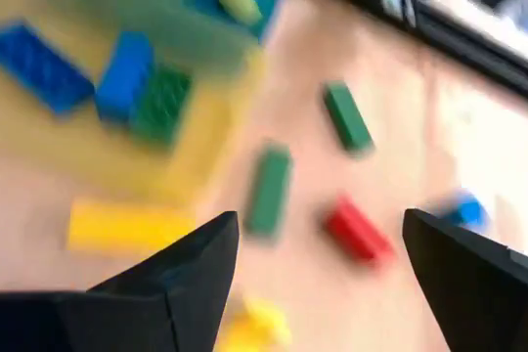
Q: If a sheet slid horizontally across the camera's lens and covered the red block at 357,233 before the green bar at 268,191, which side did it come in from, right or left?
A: Right
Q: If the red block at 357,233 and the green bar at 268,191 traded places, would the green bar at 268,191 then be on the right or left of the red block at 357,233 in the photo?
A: Right
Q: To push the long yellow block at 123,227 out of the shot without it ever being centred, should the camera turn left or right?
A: Right
